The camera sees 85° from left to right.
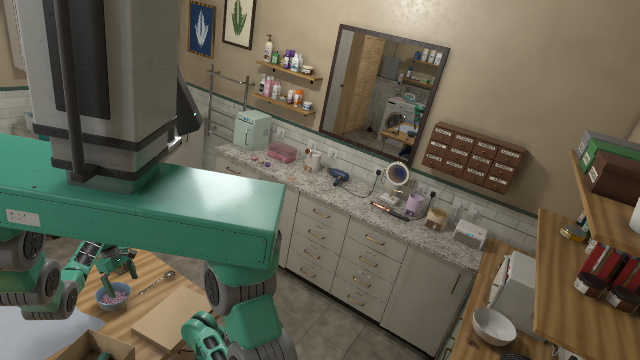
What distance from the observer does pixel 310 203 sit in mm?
2642

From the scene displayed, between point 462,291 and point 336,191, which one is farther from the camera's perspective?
point 336,191

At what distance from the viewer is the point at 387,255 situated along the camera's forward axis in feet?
7.931

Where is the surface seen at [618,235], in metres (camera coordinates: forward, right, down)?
(0.855, 0.724, 0.135)

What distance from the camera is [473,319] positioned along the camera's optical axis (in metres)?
1.624

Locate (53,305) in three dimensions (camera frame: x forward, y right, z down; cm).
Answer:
(86.4, -65.3, 30.8)

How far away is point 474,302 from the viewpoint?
183.1 cm

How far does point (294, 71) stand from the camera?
2854 mm

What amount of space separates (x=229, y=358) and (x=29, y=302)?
0.479 m

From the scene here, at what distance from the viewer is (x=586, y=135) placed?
4.993 ft

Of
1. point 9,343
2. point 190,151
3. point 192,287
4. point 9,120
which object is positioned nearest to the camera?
point 9,343

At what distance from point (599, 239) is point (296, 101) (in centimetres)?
240.3

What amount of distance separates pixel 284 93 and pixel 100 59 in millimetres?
2697

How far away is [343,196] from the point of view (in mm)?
2630

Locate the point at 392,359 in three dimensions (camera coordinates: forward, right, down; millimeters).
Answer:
(2475, 509, 1260)

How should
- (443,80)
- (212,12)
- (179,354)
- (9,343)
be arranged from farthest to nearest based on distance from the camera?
(212,12) > (443,80) > (179,354) > (9,343)

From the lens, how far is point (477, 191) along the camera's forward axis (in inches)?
97.53

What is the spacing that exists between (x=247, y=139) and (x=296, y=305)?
56.00 inches

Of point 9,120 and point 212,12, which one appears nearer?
point 9,120

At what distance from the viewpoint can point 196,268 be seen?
2.904 meters

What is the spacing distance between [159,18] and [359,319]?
2.652 meters

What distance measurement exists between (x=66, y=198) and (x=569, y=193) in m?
2.550

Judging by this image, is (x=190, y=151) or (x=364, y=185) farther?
(x=190, y=151)
